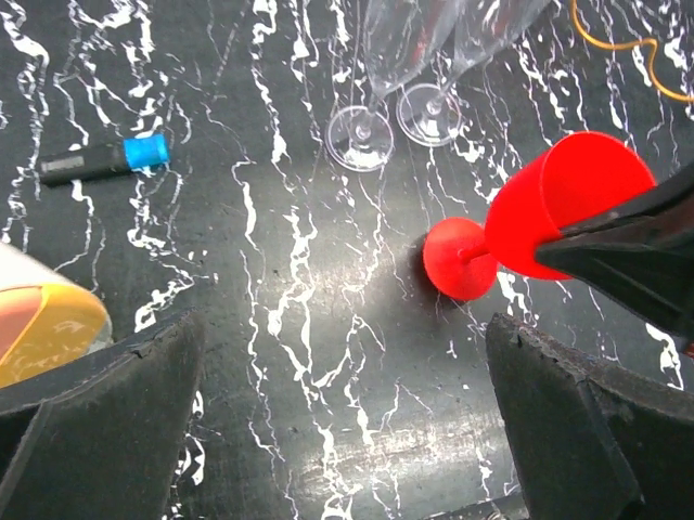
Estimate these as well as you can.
closest between pixel column 59, row 486 and pixel column 287, row 210 - Pixel column 59, row 486.
closest between pixel column 262, row 74 and pixel column 132, row 459 - Pixel column 132, row 459.
pixel column 59, row 486–pixel column 132, row 459 distance - 2.6 centimeters.
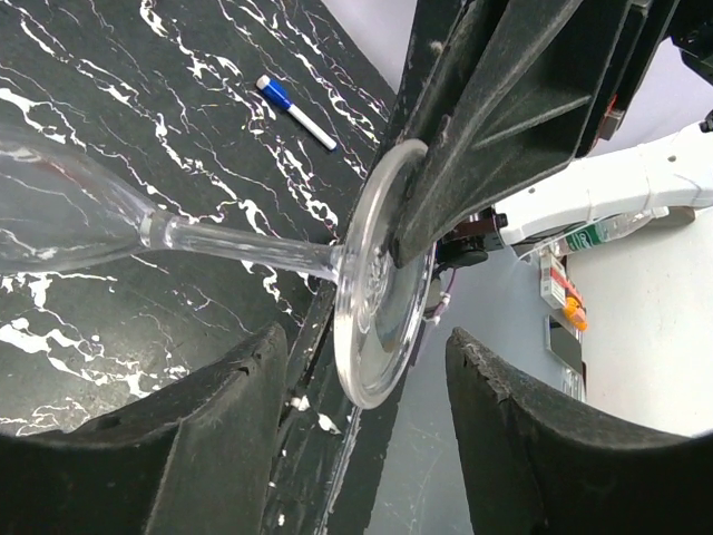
closest between pixel column 557, row 146 and pixel column 315, row 190 - Pixel column 557, row 146.
closest between pixel column 329, row 96 and pixel column 171, row 109 - Pixel column 171, row 109.
pixel column 347, row 507–pixel column 557, row 146 distance - 38.5 centimeters.
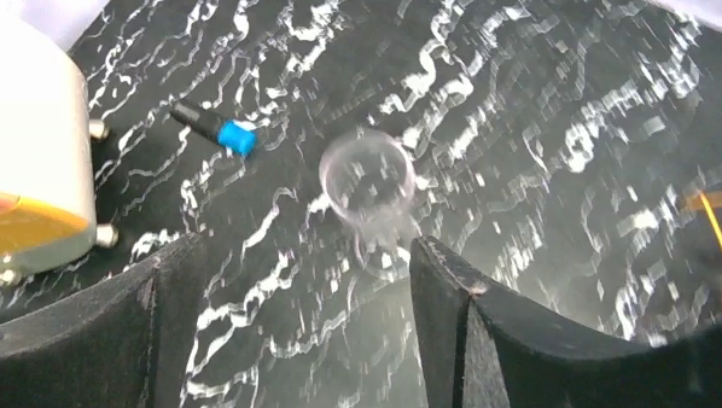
closest between pixel column 401, row 407 and pixel column 249, row 116 - Pixel column 401, row 407.
closest between pixel column 129, row 290 and pixel column 210, row 250 - Pixel column 129, row 290.
pixel column 210, row 250–pixel column 249, row 116 distance - 15.0 centimeters.
